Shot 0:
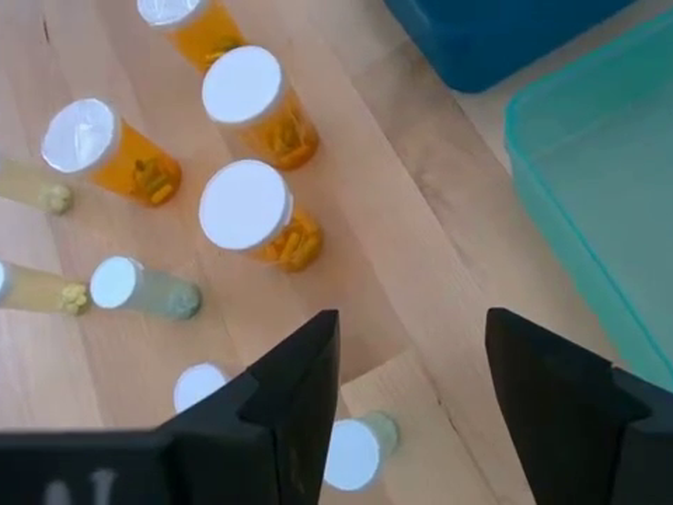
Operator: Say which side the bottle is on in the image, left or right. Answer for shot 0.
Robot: left
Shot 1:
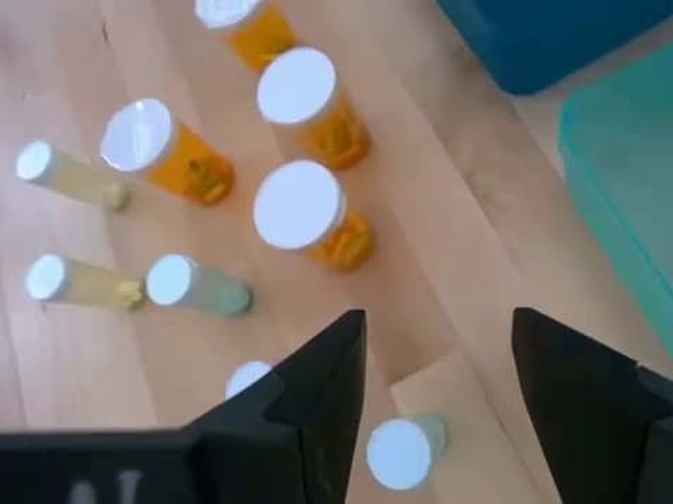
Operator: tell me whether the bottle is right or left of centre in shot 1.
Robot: left
